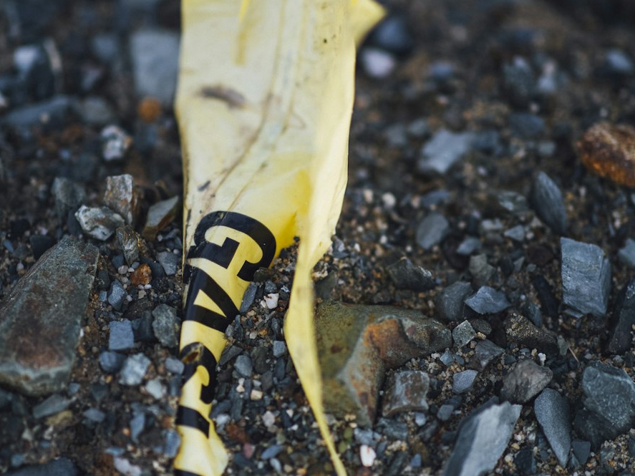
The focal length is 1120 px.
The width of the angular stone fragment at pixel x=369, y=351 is 42 millimeters.
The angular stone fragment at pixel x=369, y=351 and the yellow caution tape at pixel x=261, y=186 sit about 74 millimeters from each other.
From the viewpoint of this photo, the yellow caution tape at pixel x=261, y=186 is 407 millimeters away.
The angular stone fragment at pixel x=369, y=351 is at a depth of 381 millimeters.
